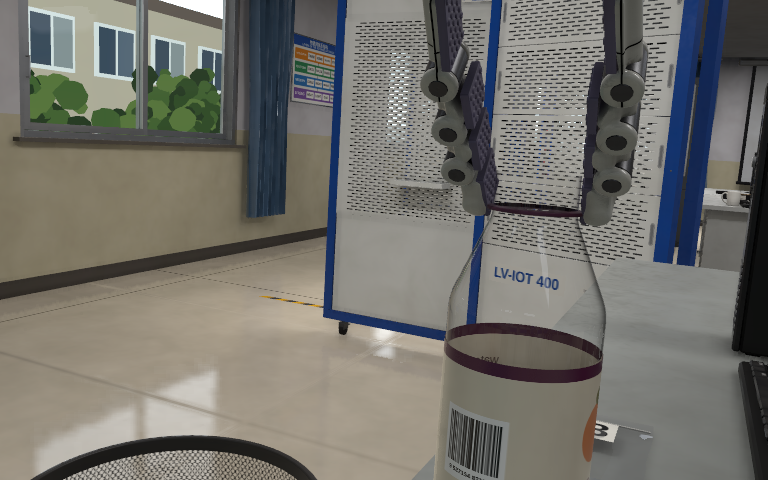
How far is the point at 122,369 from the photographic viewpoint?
2.876 m

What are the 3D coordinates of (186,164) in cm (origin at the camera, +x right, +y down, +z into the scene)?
(-153.8, -58.8, 515.4)

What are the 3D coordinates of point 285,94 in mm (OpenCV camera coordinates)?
(-888, -1312, 5967)

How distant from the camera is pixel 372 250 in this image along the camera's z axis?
3.442 metres

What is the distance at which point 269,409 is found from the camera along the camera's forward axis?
2.546 m

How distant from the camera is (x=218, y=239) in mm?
5603

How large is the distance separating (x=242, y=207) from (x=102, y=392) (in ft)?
11.011

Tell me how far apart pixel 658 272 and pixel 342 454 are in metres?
1.186

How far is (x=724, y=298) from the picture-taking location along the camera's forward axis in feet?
4.517

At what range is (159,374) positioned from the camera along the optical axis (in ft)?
9.327

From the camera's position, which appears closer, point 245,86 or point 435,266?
point 435,266

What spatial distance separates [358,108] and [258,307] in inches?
56.05

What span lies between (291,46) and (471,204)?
599.2 cm

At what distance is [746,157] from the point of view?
1037.3 cm

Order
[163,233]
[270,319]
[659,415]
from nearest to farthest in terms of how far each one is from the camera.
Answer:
[659,415] → [270,319] → [163,233]

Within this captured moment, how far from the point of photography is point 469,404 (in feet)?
0.947

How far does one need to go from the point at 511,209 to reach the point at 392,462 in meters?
2.038

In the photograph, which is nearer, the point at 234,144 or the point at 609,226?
the point at 609,226

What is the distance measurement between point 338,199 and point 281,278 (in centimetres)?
159.9

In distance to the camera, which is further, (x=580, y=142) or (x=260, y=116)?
(x=260, y=116)

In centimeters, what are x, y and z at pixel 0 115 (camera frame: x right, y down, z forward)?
(-217.8, -70.7, 375.9)

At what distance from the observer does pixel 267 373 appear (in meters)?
2.932

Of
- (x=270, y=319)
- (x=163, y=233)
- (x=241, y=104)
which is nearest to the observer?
(x=270, y=319)
